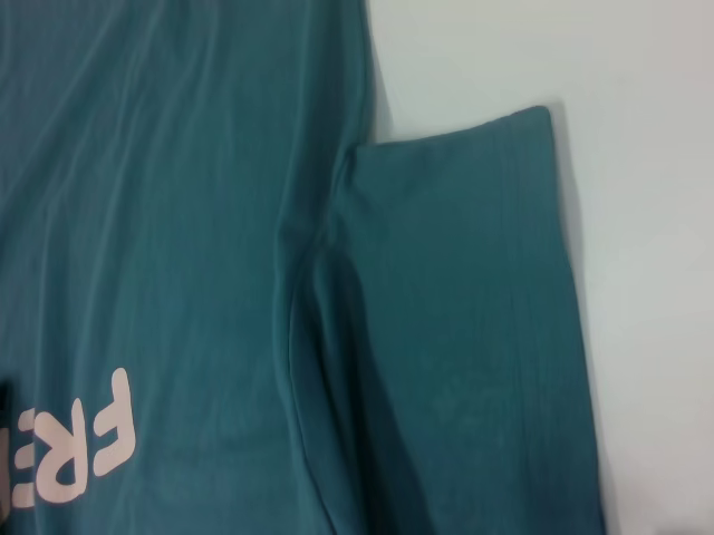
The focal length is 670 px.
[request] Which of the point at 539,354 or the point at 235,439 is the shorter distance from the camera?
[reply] the point at 539,354
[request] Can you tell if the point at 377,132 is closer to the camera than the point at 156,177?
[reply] yes
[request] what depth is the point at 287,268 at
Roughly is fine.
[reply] 28 centimeters
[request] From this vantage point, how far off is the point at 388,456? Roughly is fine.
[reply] 23 centimeters
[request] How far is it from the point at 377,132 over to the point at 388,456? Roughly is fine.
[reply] 13 centimeters
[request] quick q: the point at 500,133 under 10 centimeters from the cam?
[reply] no
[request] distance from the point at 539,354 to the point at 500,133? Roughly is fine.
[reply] 8 centimeters
